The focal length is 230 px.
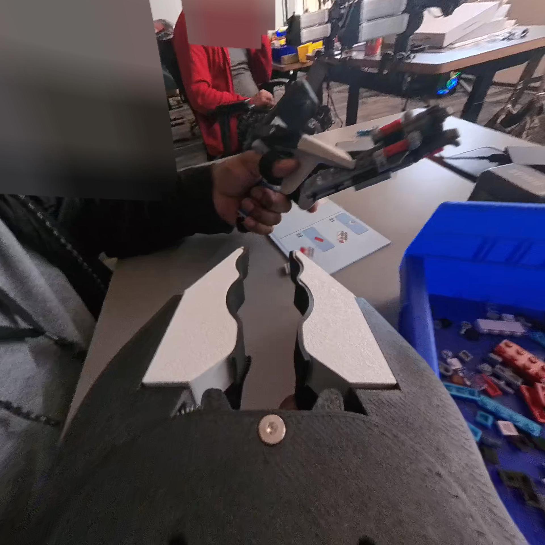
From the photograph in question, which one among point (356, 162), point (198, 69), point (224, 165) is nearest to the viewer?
point (356, 162)

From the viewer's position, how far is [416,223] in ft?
1.05

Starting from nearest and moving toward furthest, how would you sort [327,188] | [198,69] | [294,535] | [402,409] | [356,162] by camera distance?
[294,535]
[402,409]
[356,162]
[327,188]
[198,69]

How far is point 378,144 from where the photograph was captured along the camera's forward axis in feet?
0.65

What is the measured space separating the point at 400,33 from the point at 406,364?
4.757ft

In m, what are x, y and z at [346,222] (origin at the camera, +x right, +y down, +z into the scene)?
(0.111, -0.074, 0.342)

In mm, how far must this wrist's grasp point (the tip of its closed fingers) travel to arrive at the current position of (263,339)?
121

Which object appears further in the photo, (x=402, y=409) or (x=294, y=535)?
(x=402, y=409)

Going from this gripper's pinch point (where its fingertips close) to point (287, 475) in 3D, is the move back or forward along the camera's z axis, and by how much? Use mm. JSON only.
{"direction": "back", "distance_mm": 109}

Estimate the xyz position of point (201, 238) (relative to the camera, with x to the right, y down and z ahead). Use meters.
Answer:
(-0.115, -0.055, 0.371)

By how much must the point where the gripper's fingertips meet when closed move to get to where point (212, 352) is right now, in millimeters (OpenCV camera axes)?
(-17, 40, -82)

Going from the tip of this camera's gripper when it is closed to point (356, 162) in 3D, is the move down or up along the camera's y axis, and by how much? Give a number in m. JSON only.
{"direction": "up", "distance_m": 0.086}

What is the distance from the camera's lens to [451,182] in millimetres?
373

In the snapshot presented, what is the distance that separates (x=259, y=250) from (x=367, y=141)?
1.172 feet

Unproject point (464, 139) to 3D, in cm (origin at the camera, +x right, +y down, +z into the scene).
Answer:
(38.9, -27.0, 46.3)

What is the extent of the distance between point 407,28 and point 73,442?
1.50 meters

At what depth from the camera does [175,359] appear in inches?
2.71

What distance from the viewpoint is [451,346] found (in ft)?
0.67

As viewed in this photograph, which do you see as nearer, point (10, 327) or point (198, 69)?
point (10, 327)

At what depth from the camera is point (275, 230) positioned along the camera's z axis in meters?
0.35

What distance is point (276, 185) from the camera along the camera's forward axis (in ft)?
0.87

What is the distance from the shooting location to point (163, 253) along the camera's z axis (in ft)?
1.18

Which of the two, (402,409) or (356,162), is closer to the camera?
(402,409)

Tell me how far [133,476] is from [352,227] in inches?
13.43

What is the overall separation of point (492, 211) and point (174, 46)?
1.48 meters

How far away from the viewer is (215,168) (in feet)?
0.96

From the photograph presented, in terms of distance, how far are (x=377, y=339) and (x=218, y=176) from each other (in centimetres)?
27.6
